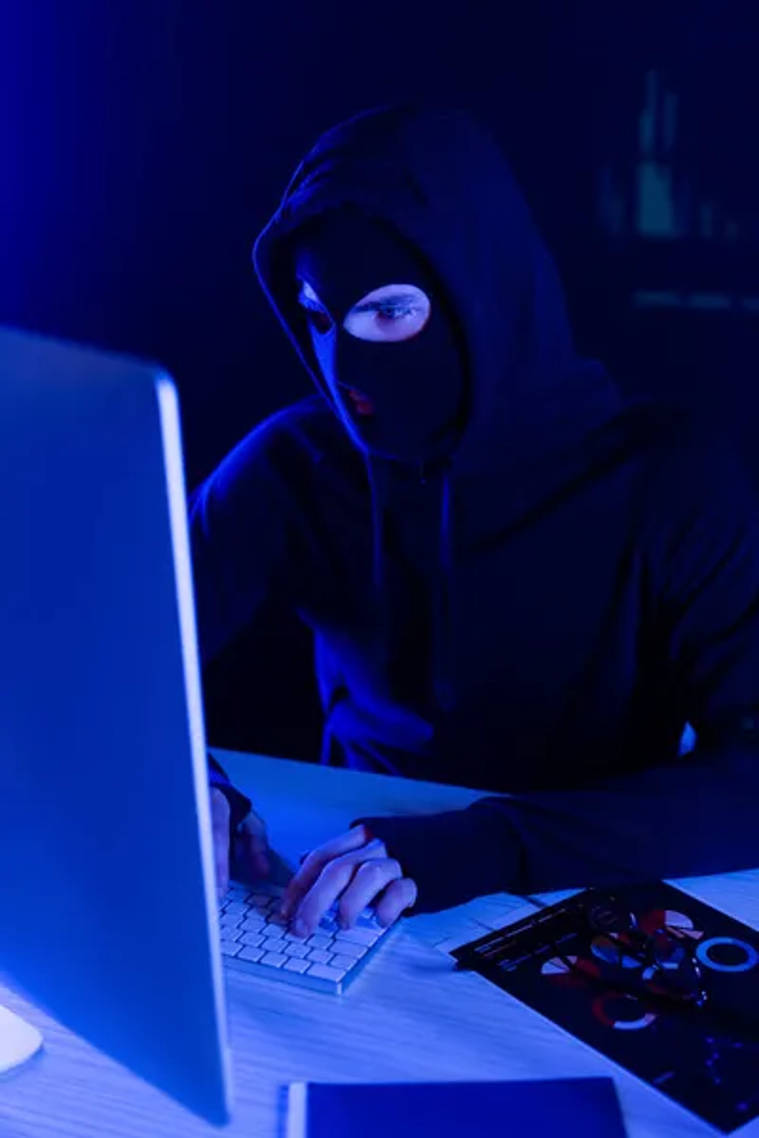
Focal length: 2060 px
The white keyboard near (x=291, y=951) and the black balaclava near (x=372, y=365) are 0.64 m apart.
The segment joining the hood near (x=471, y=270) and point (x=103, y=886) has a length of 0.89 m.
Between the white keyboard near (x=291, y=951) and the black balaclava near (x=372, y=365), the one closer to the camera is the white keyboard.
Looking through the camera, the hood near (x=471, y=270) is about 1.94 m away.
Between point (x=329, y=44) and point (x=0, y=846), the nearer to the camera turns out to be point (x=0, y=846).
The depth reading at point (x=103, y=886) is 1.24 m.
